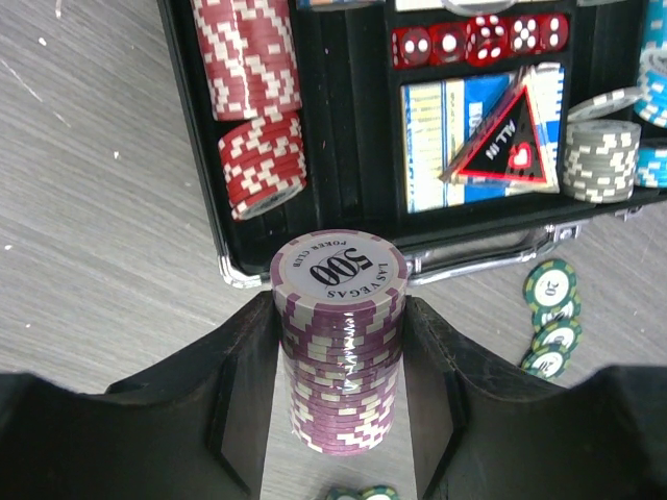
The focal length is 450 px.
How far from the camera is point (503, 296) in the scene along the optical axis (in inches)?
12.29

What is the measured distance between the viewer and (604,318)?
34.2cm

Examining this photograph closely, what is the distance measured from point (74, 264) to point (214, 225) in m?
0.09

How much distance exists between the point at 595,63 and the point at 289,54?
18.4cm

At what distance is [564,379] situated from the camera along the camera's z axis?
1.166 feet

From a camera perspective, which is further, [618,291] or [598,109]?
[618,291]

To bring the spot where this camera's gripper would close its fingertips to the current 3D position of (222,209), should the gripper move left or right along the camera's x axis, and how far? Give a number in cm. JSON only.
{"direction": "left", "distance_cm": 5.4}

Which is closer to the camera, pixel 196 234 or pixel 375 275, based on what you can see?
pixel 375 275

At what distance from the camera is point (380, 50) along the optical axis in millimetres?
218

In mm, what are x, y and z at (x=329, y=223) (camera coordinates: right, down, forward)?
(-2, -15, 247)

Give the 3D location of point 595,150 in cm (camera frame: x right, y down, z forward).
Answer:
(14.2, -5.4, 23.8)

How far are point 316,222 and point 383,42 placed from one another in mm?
94

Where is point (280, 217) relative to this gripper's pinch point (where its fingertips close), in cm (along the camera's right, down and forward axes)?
(-2.9, -3.6, 9.3)

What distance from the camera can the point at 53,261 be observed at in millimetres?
238

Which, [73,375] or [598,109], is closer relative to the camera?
[598,109]

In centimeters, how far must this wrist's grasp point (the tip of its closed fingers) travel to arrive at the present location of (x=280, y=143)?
8.6

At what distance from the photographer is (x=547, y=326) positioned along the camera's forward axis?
0.32 m

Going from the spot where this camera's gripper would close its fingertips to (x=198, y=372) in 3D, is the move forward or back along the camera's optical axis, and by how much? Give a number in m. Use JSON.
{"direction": "back", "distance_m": 0.066}

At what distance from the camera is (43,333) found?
0.821ft

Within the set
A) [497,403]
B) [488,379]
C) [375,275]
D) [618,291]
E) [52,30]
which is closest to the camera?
[497,403]

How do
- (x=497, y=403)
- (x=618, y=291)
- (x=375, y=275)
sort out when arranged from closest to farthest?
(x=497, y=403) < (x=375, y=275) < (x=618, y=291)

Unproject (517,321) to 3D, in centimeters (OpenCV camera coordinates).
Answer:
(13.4, 5.2, 32.3)

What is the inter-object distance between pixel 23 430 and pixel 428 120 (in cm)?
21.7

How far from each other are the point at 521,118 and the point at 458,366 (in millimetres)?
183

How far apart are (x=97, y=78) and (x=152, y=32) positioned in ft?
0.11

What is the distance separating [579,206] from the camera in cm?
24.8

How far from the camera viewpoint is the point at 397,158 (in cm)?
23.1
